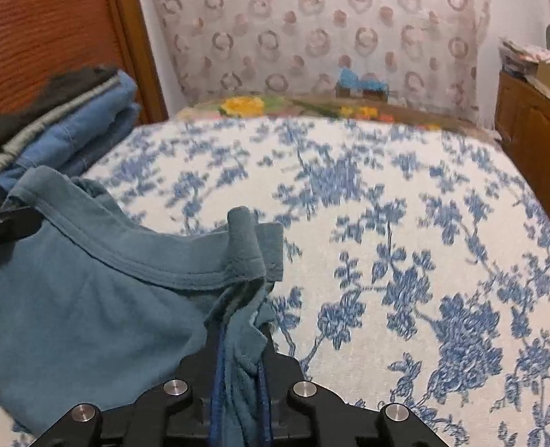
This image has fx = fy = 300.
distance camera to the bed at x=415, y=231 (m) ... 0.20
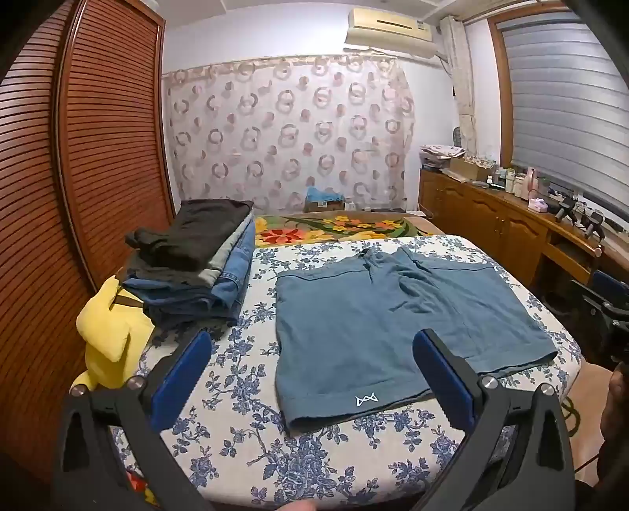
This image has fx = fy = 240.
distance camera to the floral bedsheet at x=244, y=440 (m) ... 0.18
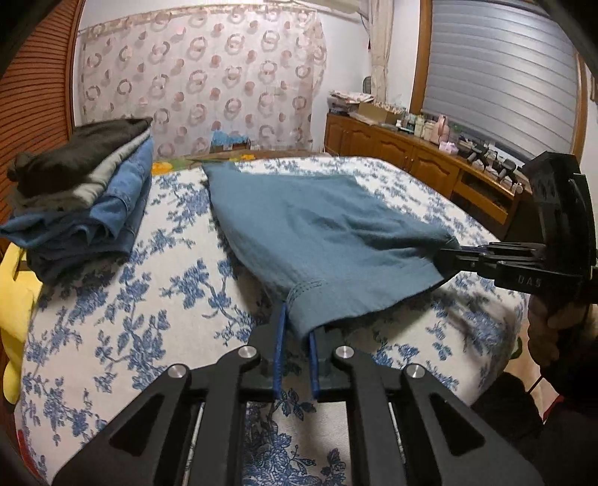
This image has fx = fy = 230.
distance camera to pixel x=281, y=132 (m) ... 1.99
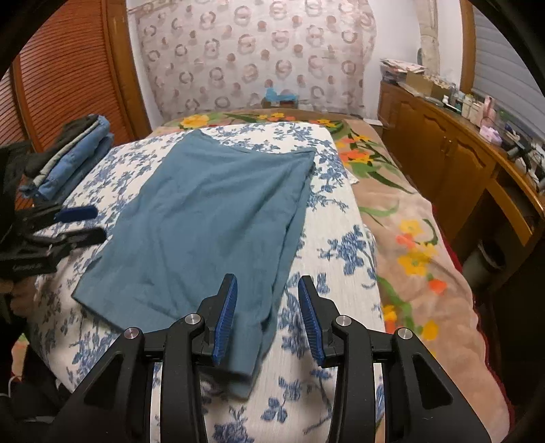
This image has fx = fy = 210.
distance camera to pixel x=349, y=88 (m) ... 1.56
